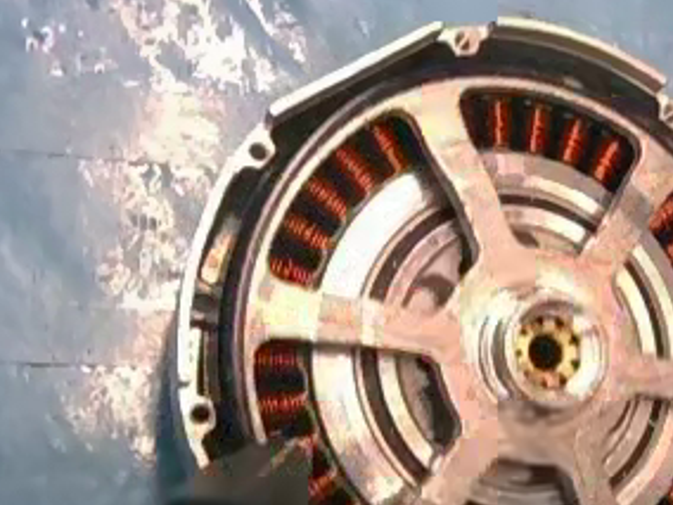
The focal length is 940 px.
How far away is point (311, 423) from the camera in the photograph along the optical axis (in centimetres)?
12.9

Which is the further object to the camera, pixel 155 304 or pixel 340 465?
pixel 155 304

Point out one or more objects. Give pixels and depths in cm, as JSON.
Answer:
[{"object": "shiny silver spoked rotor", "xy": [517, 366], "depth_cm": 12.8}]

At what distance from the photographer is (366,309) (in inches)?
5.17

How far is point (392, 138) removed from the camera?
13.9 centimetres

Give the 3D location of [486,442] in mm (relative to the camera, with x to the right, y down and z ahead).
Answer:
(21, 26, 127)

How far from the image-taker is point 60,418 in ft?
0.488

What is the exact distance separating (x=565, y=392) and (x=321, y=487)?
37 millimetres

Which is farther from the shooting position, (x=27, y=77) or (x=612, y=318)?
(x=27, y=77)

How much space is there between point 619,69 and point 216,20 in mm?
73

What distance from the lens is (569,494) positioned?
0.129 metres

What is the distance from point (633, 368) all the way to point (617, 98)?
0.133ft

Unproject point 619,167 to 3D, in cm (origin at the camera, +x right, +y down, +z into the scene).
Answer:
(4.3, -1.3, 14.1)

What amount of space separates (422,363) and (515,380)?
14 millimetres

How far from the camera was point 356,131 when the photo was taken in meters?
0.135

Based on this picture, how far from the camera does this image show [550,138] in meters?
0.141

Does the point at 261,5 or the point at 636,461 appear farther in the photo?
the point at 261,5

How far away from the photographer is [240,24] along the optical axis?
0.572 ft
